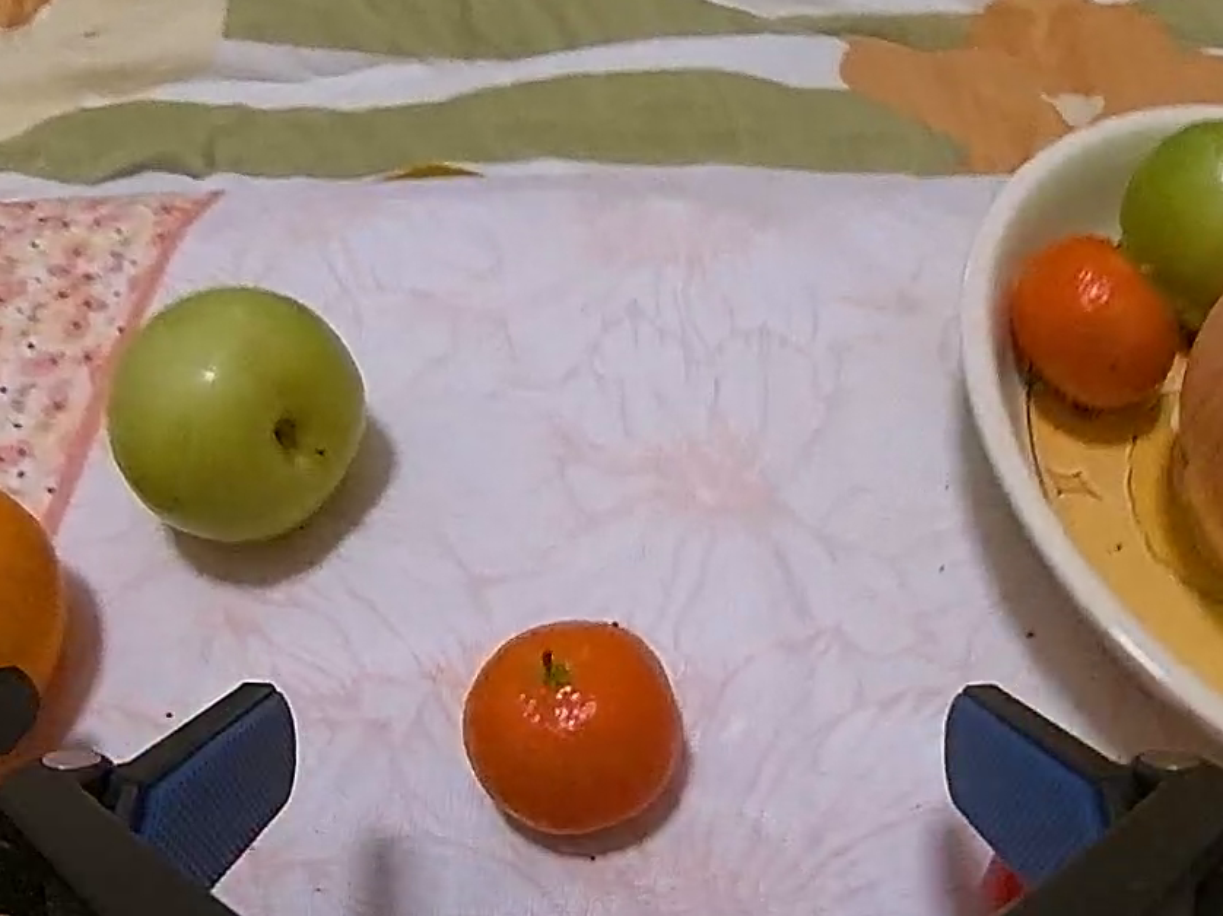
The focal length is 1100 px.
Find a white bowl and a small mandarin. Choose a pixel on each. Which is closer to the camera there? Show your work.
White bowl: at (998, 416), depth: about 19.8 cm
Small mandarin: at (575, 744), depth: about 17.6 cm
Comparison: 17.6 < 19.8
Closer to the camera: small mandarin
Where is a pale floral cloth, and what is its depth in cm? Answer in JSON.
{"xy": [670, 492], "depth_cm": 23.6}
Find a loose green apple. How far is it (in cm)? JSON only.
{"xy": [235, 413], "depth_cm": 20.8}
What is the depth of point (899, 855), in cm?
18.2
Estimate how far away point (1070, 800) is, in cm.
10.0
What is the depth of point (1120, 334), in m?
0.210
